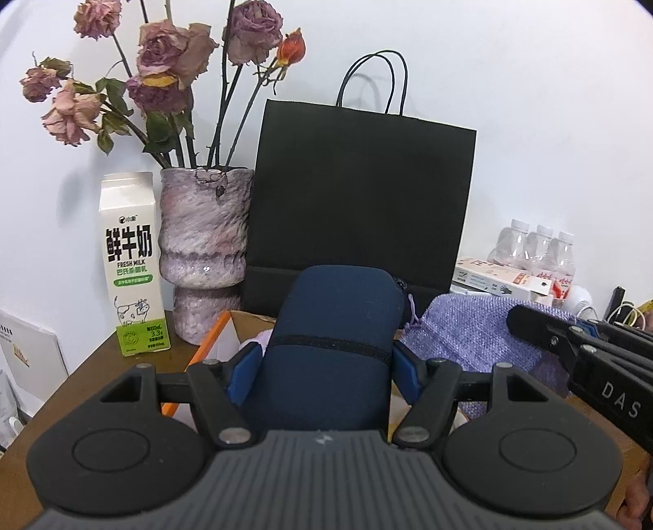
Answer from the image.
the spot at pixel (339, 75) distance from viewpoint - 38.5 centimeters
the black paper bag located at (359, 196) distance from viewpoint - 33.6 centimeters
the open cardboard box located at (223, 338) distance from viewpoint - 32.6 centimeters
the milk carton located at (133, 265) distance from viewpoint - 31.4 centimeters
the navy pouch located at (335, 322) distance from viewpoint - 14.4 centimeters
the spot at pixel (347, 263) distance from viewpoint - 35.8 centimeters
